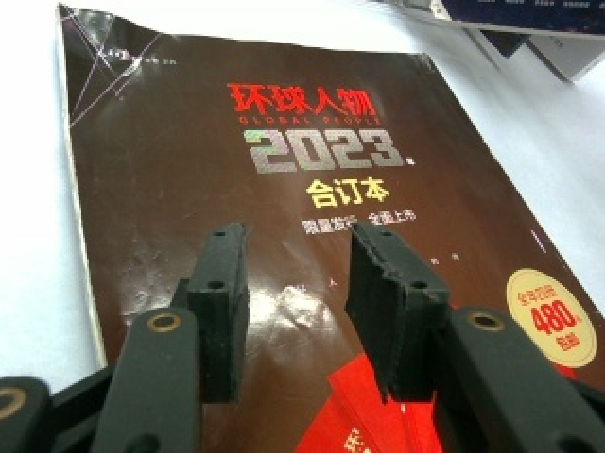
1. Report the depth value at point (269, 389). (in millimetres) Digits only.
124
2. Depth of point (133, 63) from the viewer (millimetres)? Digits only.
163
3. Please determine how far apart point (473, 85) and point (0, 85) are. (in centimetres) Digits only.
27.2
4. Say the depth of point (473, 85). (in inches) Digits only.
11.3
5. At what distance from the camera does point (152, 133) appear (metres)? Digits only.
0.151
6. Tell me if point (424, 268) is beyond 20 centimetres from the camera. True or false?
false
